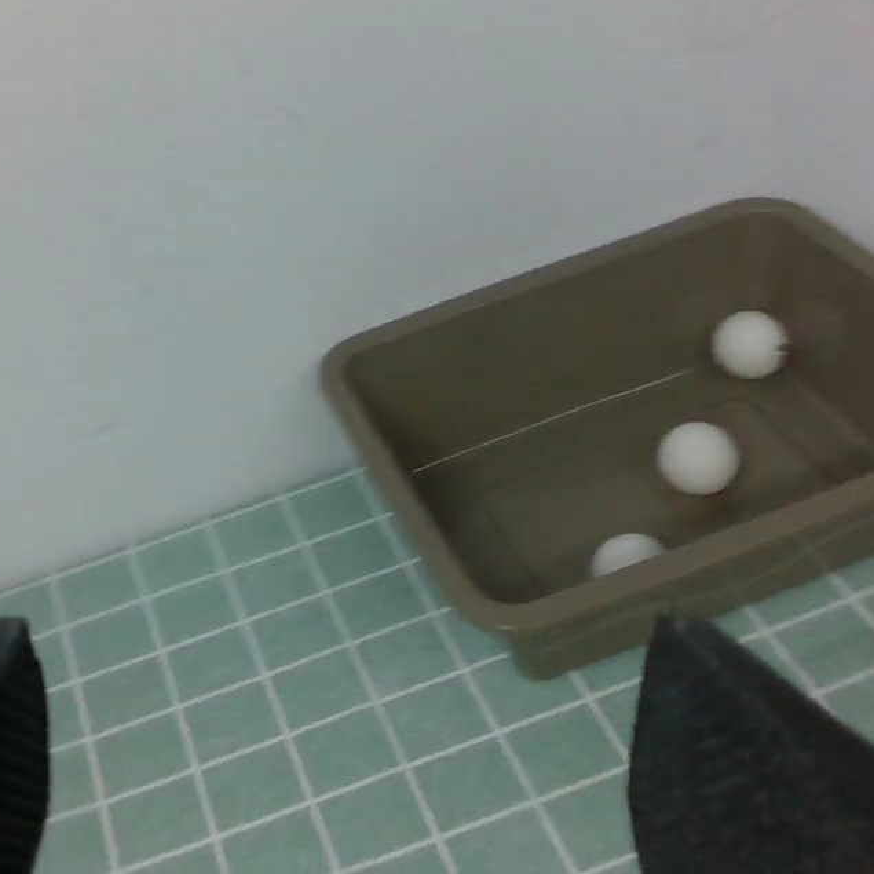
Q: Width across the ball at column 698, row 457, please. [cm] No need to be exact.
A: ~4 cm
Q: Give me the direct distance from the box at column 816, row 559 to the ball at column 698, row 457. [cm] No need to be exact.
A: ~8 cm
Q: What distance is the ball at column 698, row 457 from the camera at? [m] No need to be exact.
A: ~0.66 m
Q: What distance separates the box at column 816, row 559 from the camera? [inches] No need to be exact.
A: ~24 in
